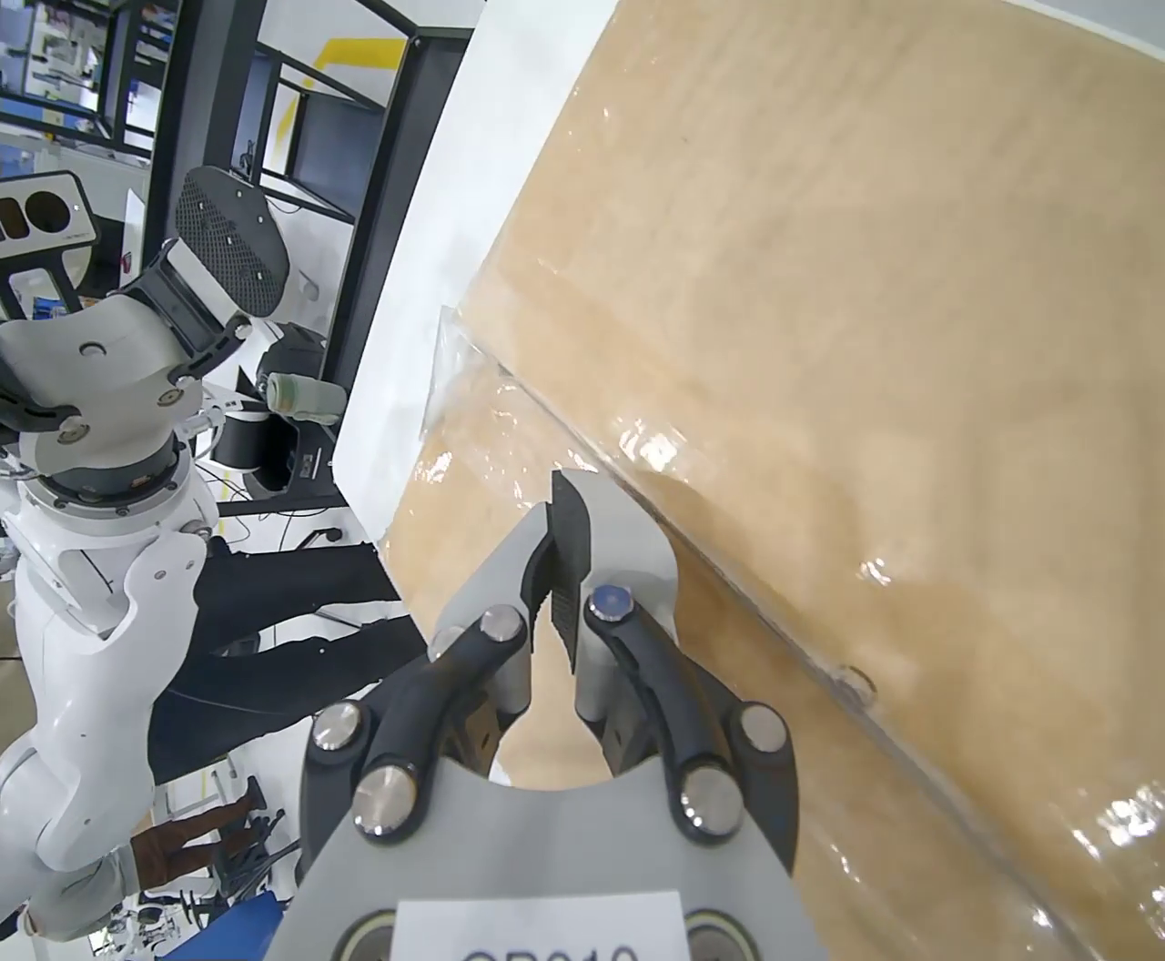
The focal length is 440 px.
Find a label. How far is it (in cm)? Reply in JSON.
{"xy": [612, 925], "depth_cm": 5.0}
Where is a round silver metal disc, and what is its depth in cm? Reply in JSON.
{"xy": [338, 722], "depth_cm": 7.0}
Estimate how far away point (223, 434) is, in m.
1.140
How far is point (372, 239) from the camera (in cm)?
83.5
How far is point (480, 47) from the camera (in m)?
0.357
